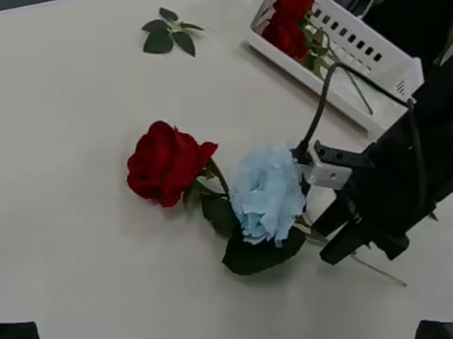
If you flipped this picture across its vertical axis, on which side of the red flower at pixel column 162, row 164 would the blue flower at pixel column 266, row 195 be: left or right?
left

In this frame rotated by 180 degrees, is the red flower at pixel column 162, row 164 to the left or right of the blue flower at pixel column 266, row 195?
right

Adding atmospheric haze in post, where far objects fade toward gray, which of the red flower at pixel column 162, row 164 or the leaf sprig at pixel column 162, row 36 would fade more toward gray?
the leaf sprig

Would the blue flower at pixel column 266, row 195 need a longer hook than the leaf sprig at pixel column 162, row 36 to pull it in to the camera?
no

